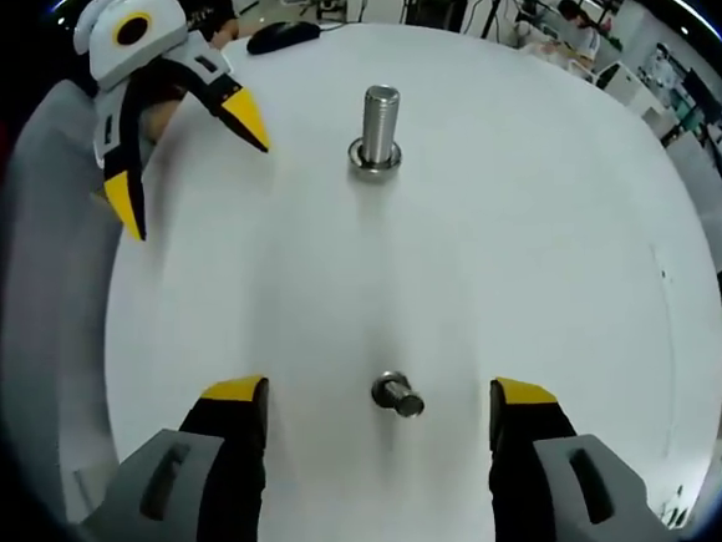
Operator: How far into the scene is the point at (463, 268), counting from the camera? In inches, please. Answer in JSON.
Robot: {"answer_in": 6}
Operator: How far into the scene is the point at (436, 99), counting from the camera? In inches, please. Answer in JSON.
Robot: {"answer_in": 9}
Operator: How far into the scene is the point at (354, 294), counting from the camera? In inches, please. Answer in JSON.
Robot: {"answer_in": 6}
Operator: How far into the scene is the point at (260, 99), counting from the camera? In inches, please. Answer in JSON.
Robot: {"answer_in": 8}
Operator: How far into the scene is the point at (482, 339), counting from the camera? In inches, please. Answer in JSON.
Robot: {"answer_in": 6}
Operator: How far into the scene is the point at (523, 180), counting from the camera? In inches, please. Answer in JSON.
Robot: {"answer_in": 7}
